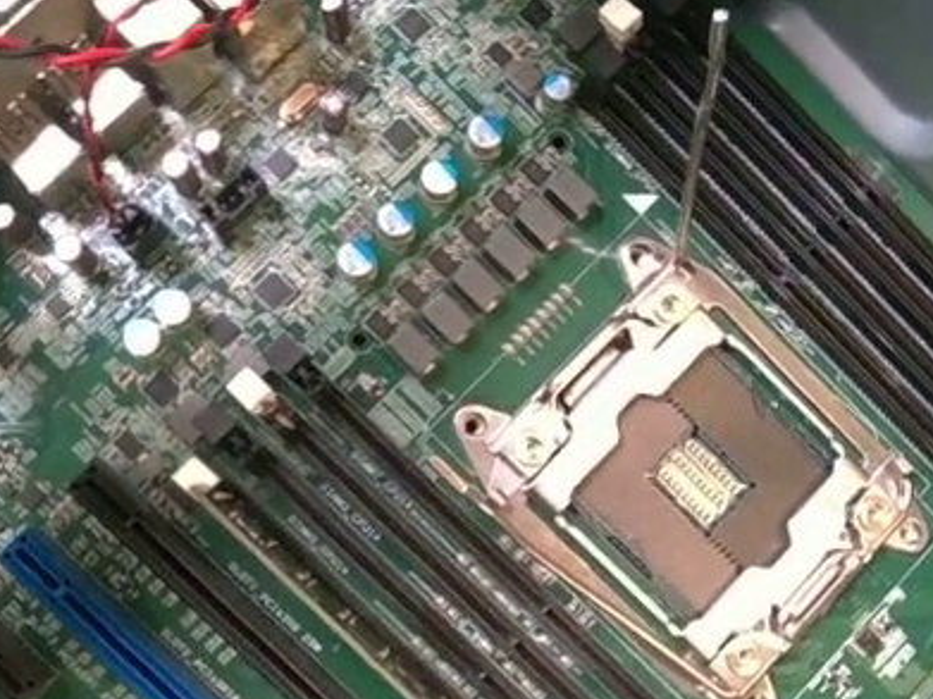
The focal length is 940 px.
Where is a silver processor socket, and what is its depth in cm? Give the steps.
Pixel: (693, 483)
Edge pixels: (569, 363), (829, 604)
Size in pixels = sqrt((829 - 569)^2 + (604 - 363)^2) = 355 px
Actual size: about 8.4 cm
Depth = focal length * actual size / size in pixels = 940 * 8.4 / 355 = 22.2 cm
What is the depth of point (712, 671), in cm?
21.8
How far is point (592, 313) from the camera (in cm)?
22.4
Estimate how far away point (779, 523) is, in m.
0.225
